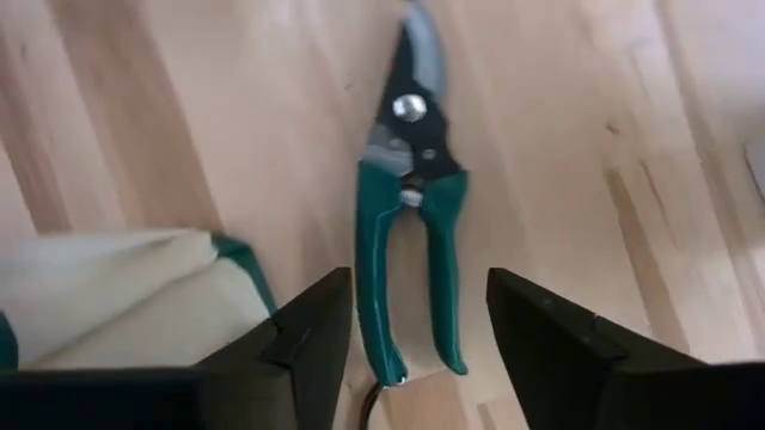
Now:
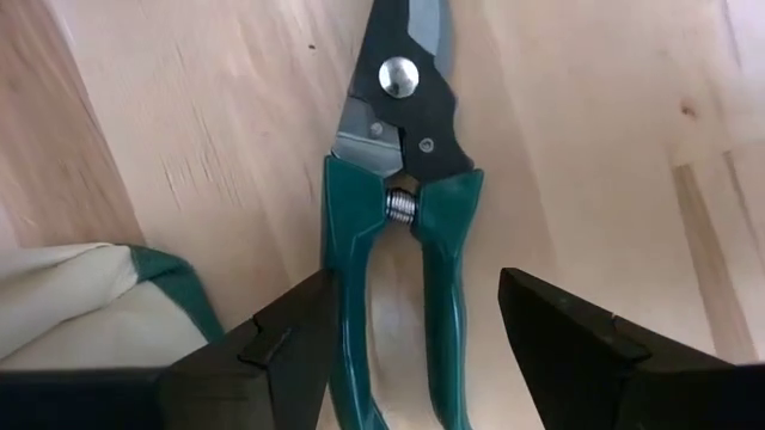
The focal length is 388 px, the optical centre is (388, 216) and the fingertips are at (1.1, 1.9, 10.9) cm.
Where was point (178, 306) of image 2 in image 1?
[247, 273]
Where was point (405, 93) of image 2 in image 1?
[415, 119]
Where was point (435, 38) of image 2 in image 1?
[434, 80]
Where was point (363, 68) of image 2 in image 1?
[385, 102]
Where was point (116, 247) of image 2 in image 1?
[200, 232]
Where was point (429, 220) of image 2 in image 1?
[431, 206]
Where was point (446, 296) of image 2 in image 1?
[444, 262]
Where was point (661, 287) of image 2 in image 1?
[603, 262]
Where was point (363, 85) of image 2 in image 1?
[385, 113]
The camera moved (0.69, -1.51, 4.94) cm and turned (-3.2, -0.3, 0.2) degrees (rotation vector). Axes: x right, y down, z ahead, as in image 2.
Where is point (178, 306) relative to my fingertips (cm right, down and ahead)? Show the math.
Same point in image 1: (247, 273)
Lens distortion: small
With the camera's turn undone = (247, 273) rotated by (3.2, 0.3, -0.2) degrees = (250, 251)
Disparity in x = 250 − 178 = 72 px
Pixels from centre = 250 − 388 = -138 px
Depth = (focal length × move right − pixels from centre × move ahead) / disparity = (388 × 0.69 − (-138) × 4.94) / 72 = (267.72 − (-681.72)) / 72 = 949.44 / 72 = 13.2 cm
Right of the camera = (x − centre x) × depth / focal length = (178 − 388) × 13.2 / 388 = -7.1 cm
Down from the camera = (y − centre y) × depth / focal length = (306 − 216) × 13.2 / 388 = 3.1 cm
Offset = (right, down, depth) − fingertips = (-7.1, 3.1, 13.2) − (1.1, 1.9, 10.9) = (-8.2, 1.2, 2.3) cm
Between the fingers? no
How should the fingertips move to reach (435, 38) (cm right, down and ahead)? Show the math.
Same point in image 1: (434, 80)
Lens distortion: small
With the camera's turn undone = (434, 80) rotated by (3.2, 0.3, -0.2) degrees = (437, 55)
Disparity in y = 55 − 38 = 17 px
Pixels from centre = 55 − 216 = -161 px
Depth = (focal length × move down − pixels from centre × move ahead) / disparity = (388 × (-1.51) − (-161) × 4.94) / 17 = (-585.88 − (-795.34)) / 17 = 209.46 / 17 = 12.3 cm
Right of the camera = (x − centre x) × depth / focal length = (435 − 388) × 12.3 / 388 = 1.5 cm
Down from the camera = (y − centre y) × depth / focal length = (38 − 216) × 12.3 / 388 = -5.6 cm
Offset = (right, down, depth) − fingertips = (1.5, -5.6, 12.3) − (1.1, 1.9, 10.9) = (0.4, -7.5, 1.4) cm
Between the fingers? no
